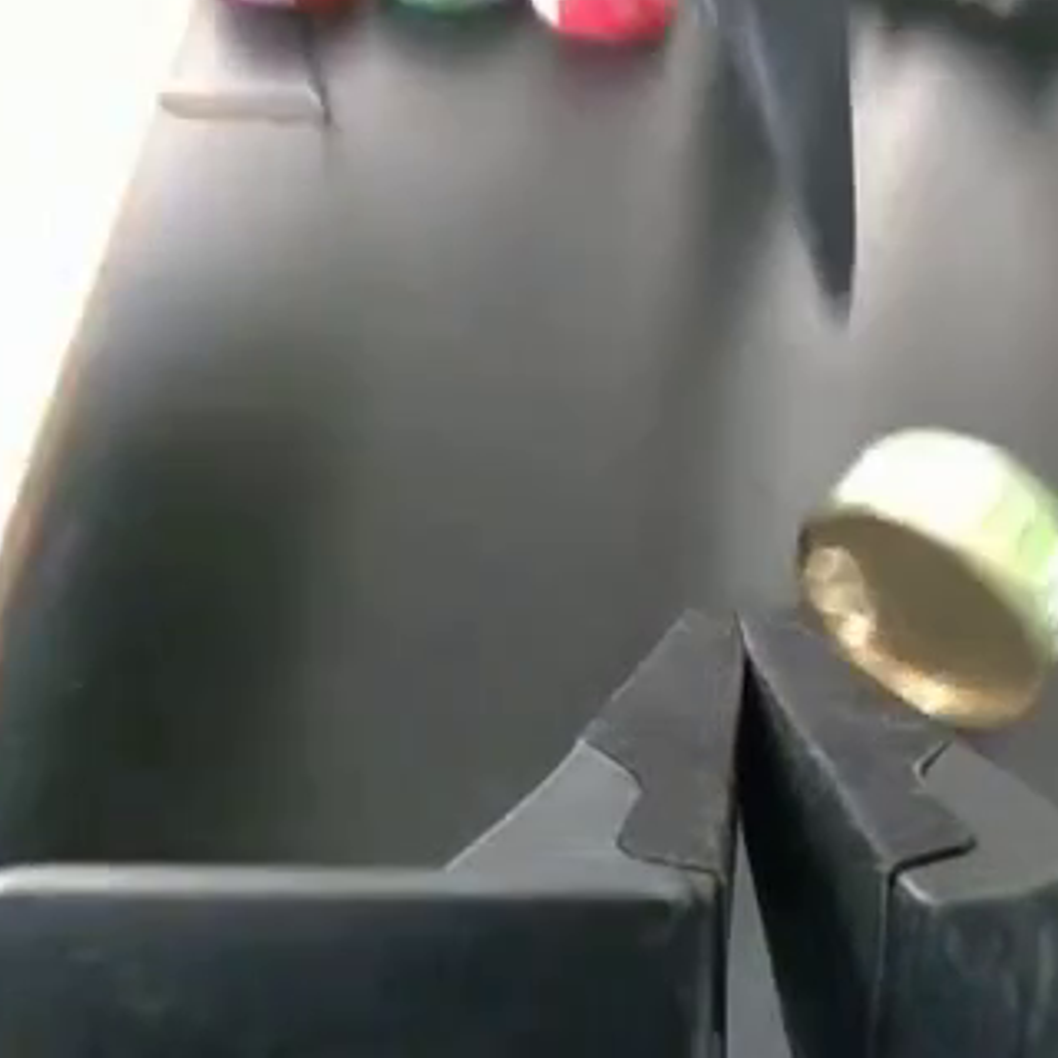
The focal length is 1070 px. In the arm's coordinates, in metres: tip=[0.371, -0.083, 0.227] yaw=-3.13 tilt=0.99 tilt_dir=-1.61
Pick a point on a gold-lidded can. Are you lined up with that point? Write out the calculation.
Gold-lidded can: pixel (950, 580)
Spot straight below the gripper: (617, 1048)
Gap right in the image ≈ 0.089 m
Gap up in the image ≈ 0.108 m
Image right, in the arm's axes = (cos(yaw), sin(yaw)) = (cos(-3.13), sin(-3.13)) = (-1.000, -0.012)
Image up, in the arm's axes = (-sin(yaw), cos(yaw)) = (0.012, -1.000)
Move = gap right · image right + gap up · image up = 0.089 · (-1.000, -0.012) + 0.108 · (0.012, -1.000) = (-0.088, -0.109) m
Target = tip + move = (0.371, -0.083) + (-0.088, -0.109) = (0.283, -0.192) m
Length of the move = √((-0.088)² + (-0.109)²) = 0.140 m
Lined up (within 0.02 m)? 0.140 ≥ 0.02, so no
